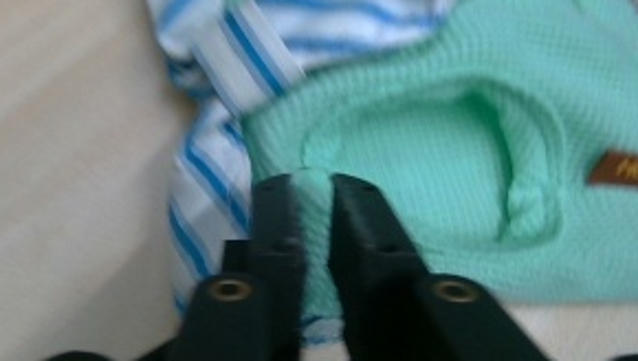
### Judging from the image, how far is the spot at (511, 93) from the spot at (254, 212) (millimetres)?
80 millimetres

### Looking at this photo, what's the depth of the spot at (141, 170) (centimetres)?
12.7 centimetres

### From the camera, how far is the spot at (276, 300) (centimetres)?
7.4 centimetres

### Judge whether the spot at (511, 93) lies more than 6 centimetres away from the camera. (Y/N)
Y

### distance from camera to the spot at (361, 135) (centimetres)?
11.9 centimetres

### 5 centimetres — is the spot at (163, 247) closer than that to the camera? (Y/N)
N

